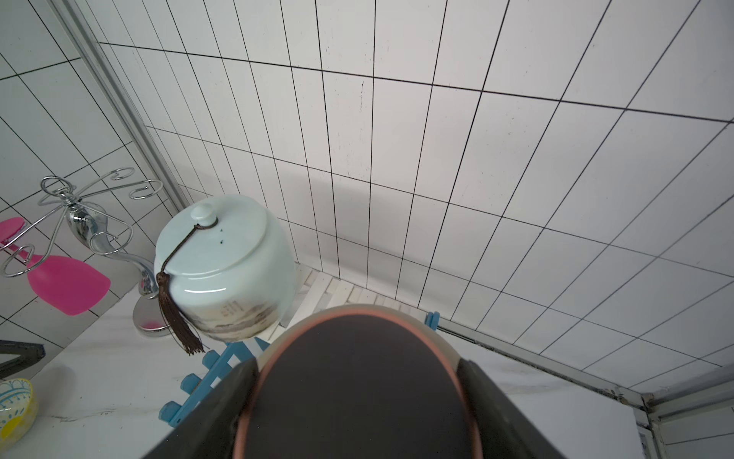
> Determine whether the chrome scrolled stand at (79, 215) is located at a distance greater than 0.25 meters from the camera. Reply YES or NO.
YES
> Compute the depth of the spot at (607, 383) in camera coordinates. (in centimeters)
50.3 centimeters
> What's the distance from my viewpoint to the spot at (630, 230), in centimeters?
31.2 centimeters
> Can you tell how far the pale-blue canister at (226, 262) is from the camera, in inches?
8.7 inches
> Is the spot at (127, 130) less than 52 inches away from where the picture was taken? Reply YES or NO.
YES
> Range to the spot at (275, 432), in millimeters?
73 millimeters
